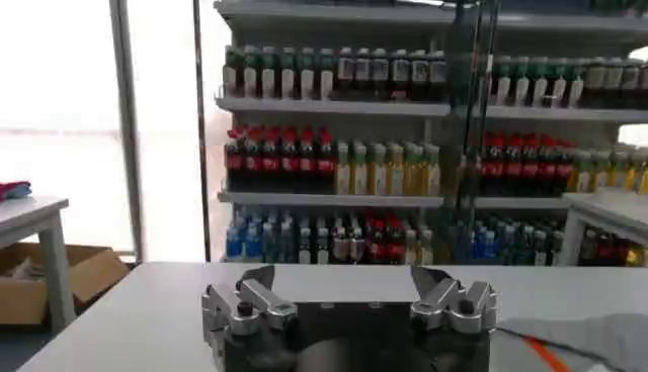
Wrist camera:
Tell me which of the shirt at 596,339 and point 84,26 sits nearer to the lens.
The shirt at 596,339.

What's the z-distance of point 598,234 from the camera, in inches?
Roughly 54.9 in.

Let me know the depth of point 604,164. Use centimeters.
Roughly 134.5 cm.

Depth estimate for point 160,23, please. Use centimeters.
Roughly 177.7 cm.

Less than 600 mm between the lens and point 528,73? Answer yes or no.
No.

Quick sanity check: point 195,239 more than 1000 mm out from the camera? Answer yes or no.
Yes.

